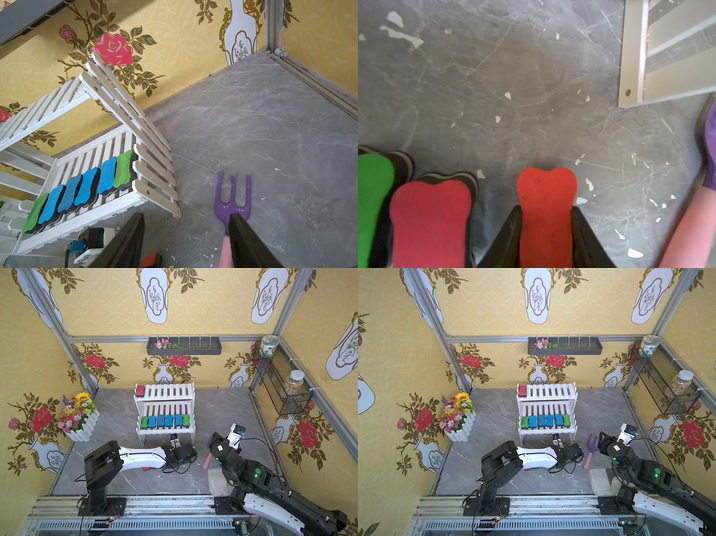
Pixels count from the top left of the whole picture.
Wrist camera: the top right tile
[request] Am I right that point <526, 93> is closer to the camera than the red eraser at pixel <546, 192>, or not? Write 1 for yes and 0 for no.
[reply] 0
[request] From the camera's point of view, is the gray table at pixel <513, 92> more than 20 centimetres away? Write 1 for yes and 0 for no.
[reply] 0
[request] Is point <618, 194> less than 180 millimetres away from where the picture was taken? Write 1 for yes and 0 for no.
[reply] 1
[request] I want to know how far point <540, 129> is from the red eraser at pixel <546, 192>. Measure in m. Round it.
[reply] 0.04 metres.
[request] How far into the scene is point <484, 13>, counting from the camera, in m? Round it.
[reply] 0.11 metres.
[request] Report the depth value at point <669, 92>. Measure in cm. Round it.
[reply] 9 centimetres.
